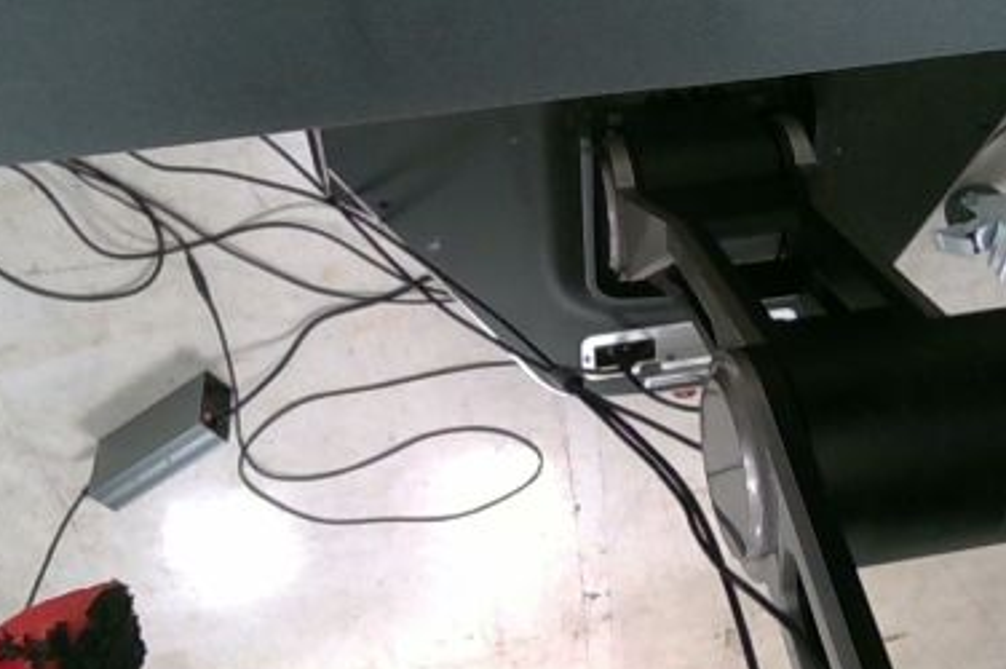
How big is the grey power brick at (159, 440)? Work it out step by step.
Physical size ≈ 18.6 cm
Opposite edges: (84, 491), (231, 393)
Size in pixels = √((231 − 84)² + (491 − 393)²) = 177 px
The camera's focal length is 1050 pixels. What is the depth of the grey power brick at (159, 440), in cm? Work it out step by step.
Depth = focal length × physical size / size in pixels = 1050 × 18.6 / 177 = 110.3 cm
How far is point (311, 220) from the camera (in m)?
1.001
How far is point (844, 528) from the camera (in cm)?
47.2
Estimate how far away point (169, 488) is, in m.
1.150
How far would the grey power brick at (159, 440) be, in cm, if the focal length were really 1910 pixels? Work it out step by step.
Depth = focal length × physical size / size in pixels = 1910 × 18.6 / 177 = 200.7 cm
